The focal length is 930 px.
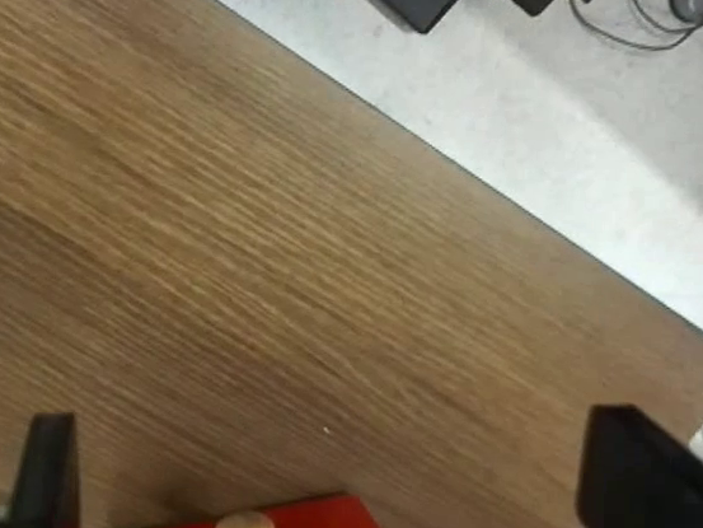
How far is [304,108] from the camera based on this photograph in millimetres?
378

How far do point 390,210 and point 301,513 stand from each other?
134 millimetres

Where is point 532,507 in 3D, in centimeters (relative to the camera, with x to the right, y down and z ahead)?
(8.2, 11.3, 44.7)

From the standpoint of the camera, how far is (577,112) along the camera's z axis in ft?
3.95

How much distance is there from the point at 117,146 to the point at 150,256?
1.81 inches

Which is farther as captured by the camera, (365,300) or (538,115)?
(538,115)

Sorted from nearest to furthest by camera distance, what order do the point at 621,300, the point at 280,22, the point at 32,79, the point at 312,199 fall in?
the point at 32,79, the point at 312,199, the point at 621,300, the point at 280,22

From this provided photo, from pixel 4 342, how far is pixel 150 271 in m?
0.07

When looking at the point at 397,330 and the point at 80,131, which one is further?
the point at 397,330

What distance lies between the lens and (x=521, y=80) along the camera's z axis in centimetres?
117.8

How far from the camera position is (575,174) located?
48.17 inches

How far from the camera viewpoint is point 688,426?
457 mm

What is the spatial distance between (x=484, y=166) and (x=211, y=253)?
847mm

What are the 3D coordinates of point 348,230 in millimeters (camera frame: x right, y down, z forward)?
(-2, -13, 394)

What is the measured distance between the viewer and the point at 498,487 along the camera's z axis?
1.444 ft

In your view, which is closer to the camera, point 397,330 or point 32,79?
point 32,79

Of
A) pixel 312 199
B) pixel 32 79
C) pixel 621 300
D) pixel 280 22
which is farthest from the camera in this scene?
pixel 280 22

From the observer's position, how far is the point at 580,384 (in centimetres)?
43.8

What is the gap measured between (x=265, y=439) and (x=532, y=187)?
2.835ft

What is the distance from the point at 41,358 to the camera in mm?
373

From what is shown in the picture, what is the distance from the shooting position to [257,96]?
372mm

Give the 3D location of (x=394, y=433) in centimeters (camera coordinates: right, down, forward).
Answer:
(1.9, 7.5, 42.1)

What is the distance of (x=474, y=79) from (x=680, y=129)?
268 mm
